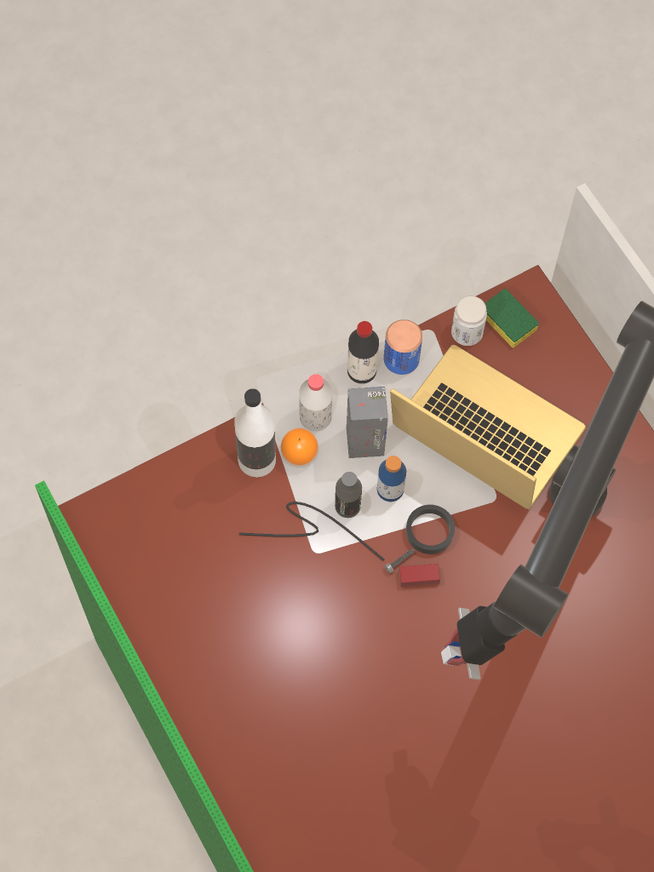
Q: What's the camera depth reading for the can @ (403, 347) in meters? No need to be exact.
A: 3.4 m
Q: Estimate how far the can @ (403, 347) lies from the bottle @ (363, 353) in the physical scene. (Unit: meters) No need to be exact.
A: 0.1 m
Q: What depth does the camera see the bottle @ (363, 353) at in meters? No need to be exact.
A: 3.4 m
Q: Give me the depth of point (240, 234). (Unit: meters) No need to be exact.
A: 4.7 m
Q: How much distance separates the camera from the jar @ (469, 320) in meters? No need to be exact.
A: 3.4 m
Q: what depth is point (642, 719) at
(Unit: meters) No need to be exact.
A: 3.2 m
Q: Depth to point (425, 433), please. (Unit: meters) No need to be exact.
A: 3.4 m
